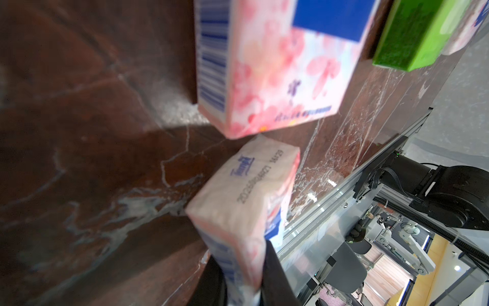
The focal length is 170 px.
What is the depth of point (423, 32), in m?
0.097
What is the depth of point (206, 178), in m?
0.082
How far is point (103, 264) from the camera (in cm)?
6.9
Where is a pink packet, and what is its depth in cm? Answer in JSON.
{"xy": [279, 51], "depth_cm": 3.8}
